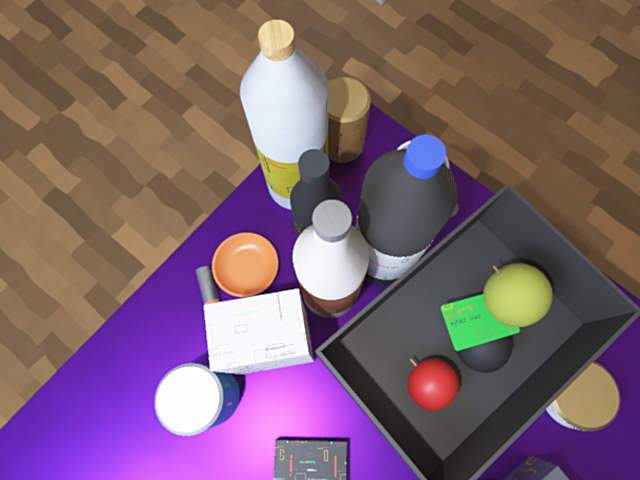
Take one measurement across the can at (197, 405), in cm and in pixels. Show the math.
Real size ~ 7.1 cm
Edges: (197, 364), (197, 433)
Apparent size = 433 - 364 = 69 px
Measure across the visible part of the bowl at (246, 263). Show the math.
Real size ~ 8.9 cm
Edges: (215, 279), (274, 250)
Apparent size = sqrt((274 - 215)**2 + (279 - 250)**2) = 66 px
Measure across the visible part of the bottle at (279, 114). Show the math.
Real size ~ 8.1 cm
Edges: (249, 124), (327, 100)
Apparent size = sqrt((327 - 249)**2 + (124 - 100)**2) = 82 px
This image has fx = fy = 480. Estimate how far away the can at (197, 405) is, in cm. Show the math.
Depth = focal length * real size / apparent size = 480 * 7.1 / 69 = 49.4 cm
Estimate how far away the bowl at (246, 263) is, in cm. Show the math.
Depth = focal length * real size / apparent size = 480 * 8.9 / 66 = 64.7 cm
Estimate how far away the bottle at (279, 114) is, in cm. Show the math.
Depth = focal length * real size / apparent size = 480 * 8.1 / 82 = 47.4 cm
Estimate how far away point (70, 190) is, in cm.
140.3
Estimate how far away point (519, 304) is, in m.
0.515
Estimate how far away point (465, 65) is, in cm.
150.2
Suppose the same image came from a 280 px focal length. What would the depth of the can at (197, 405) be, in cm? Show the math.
Depth = focal length * real size / apparent size = 280 * 7.1 / 69 = 28.8 cm
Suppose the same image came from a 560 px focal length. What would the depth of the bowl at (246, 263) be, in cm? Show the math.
Depth = focal length * real size / apparent size = 560 * 8.9 / 66 = 75.5 cm
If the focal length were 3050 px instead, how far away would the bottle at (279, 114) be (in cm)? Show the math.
Depth = focal length * real size / apparent size = 3050 * 8.1 / 82 = 301.3 cm
